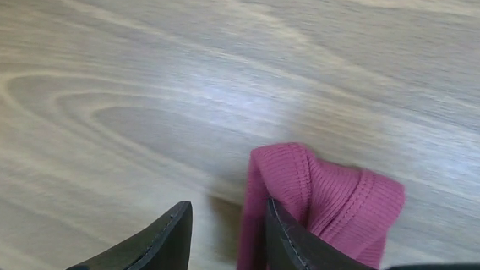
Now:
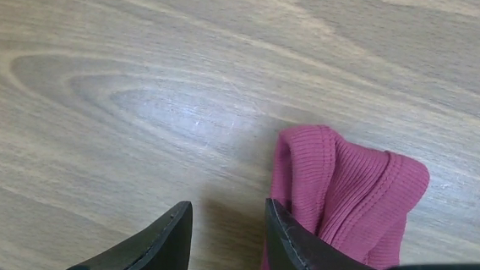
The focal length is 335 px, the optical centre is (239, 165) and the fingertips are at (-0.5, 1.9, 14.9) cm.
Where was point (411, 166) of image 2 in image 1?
[384, 189]
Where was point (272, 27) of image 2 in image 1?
[245, 39]
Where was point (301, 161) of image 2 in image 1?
[273, 179]
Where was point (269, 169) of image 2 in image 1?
[243, 186]
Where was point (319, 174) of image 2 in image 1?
[294, 192]
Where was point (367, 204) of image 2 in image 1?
[334, 228]
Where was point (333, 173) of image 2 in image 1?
[309, 191]
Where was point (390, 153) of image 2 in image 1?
[362, 173]
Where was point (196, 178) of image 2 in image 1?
[177, 192]
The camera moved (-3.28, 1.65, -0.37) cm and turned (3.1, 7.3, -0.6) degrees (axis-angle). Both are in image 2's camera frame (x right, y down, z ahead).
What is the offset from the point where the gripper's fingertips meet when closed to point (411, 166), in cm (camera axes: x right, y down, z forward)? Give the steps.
Same point in image 1: (384, 189)
Lens distortion: small
With the camera's turn undone = (384, 189) rotated by (-3.1, -7.3, 0.6) degrees = (336, 207)
Disparity in x = 336 - 411 = -75 px
Pixels from centre = 336 - 239 = 97 px
Depth = (focal length · move right - pixels from centre · move ahead) / disparity = (335 · (-3.28) - 97 · (-0.37)) / (-75) = (-1098.8 - (-35.89)) / (-75) = -1062.91 / (-75) = 14.2 cm
Right of the camera = (x - centre x) · depth / focal length = (411 - 239) · 14.2 / 335 = 7.3 cm
Down from the camera = (y - centre y) · depth / focal length = (166 - 165) · 14.2 / 335 = 0.0 cm
Offset = (right, down, depth) - fingertips = (7.3, 0.0, 14.2) - (-0.5, 1.9, 14.9) = (7.8, -1.9, -0.7) cm
Between the fingers? no
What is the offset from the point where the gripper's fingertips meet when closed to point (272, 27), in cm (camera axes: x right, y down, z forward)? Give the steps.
Same point in image 1: (245, 39)
Lens distortion: small
With the camera's turn undone = (245, 39) rotated by (-3.1, -7.3, 0.6) degrees = (204, 59)
Disparity in x = 204 - 272 = -68 px
Pixels from centre = 204 - 239 = -35 px
Depth = (focal length · move right - pixels from centre · move ahead) / disparity = (335 · (-3.28) - (-35) · (-0.37)) / (-68) = (-1098.8 - 12.95) / (-68) = -1111.75 / (-68) = 16.3 cm
Right of the camera = (x - centre x) · depth / focal length = (272 - 239) · 16.3 / 335 = 1.6 cm
Down from the camera = (y - centre y) · depth / focal length = (27 - 165) · 16.3 / 335 = -6.7 cm
Offset = (right, down, depth) - fingertips = (1.6, -6.7, 16.3) - (-0.5, 1.9, 14.9) = (2.1, -8.6, 1.4) cm
Between the fingers? no
